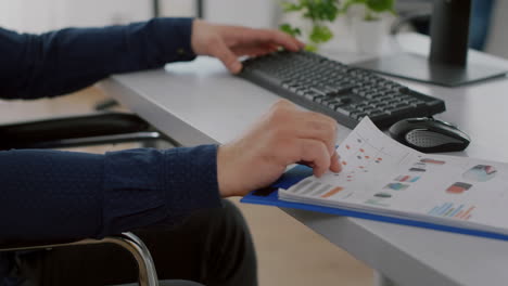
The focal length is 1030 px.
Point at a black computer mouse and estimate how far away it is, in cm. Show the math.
Location: (429, 134)
Opposite edges: (390, 129), (470, 141)
Apparent span = √((470 − 390)² + (141 − 129)²) = 81 px
Physical span ≈ 10.3 cm
Depth = focal length × physical span ÷ apparent span = 1030 × 10.3 ÷ 81 = 131.0 cm
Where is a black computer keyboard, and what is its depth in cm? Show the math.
Location: (338, 88)
Opposite edges: (244, 64), (444, 109)
Apparent span = √((444 − 244)² + (109 − 64)²) = 205 px
Physical span ≈ 31.0 cm
Depth = focal length × physical span ÷ apparent span = 1030 × 31.0 ÷ 205 = 155.8 cm
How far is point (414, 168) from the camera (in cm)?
122.8
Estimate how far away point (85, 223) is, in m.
1.206
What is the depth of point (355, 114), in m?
1.427
